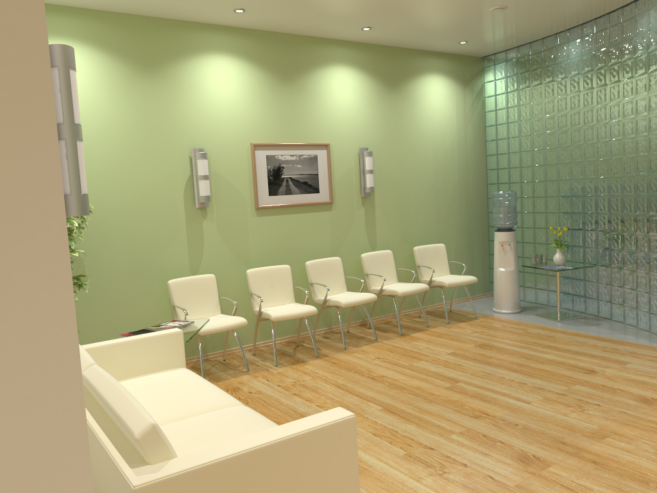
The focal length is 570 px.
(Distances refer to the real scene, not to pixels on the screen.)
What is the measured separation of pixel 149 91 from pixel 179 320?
2.19 meters

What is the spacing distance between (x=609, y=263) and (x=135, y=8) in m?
5.55

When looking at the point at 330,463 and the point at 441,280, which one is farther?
the point at 441,280

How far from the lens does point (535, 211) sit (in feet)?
24.2

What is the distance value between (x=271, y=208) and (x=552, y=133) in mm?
3629

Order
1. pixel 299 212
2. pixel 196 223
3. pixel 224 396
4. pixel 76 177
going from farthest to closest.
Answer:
pixel 299 212
pixel 196 223
pixel 224 396
pixel 76 177

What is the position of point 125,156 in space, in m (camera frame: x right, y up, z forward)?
(-1.88, 0.83, 5.26)

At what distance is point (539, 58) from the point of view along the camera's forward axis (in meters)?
7.08

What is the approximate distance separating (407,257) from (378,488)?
4.40m

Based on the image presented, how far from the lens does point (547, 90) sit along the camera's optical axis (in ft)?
23.1

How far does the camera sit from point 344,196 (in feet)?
21.9

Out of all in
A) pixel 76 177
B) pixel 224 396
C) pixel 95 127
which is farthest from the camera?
pixel 95 127

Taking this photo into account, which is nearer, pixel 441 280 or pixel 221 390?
pixel 221 390

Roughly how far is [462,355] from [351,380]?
1204 millimetres

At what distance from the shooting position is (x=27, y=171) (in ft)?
3.90

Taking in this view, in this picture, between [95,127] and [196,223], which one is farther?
[196,223]

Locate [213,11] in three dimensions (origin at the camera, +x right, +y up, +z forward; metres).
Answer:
(-1.07, 2.19, 5.31)

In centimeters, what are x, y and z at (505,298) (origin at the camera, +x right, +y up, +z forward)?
(218, -64, 703)

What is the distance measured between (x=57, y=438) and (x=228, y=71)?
5.07 metres

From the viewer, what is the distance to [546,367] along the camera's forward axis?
194 inches

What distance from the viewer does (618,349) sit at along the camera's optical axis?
17.5ft

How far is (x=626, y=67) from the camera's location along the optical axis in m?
5.91

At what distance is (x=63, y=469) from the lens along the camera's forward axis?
1.26 meters
